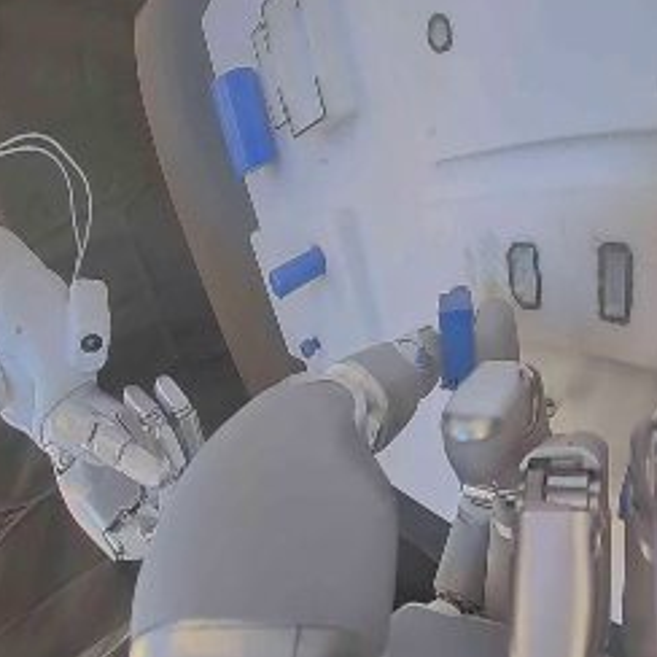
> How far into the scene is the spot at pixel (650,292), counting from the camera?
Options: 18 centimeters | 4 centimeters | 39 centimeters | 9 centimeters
9 centimeters
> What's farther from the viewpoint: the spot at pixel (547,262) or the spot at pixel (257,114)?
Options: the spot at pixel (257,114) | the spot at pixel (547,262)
the spot at pixel (257,114)
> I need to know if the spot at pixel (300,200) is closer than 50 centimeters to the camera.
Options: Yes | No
Yes
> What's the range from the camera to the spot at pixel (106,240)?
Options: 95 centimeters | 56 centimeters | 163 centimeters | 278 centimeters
95 centimeters
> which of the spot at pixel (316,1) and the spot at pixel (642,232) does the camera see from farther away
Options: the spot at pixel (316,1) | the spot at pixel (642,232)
the spot at pixel (316,1)
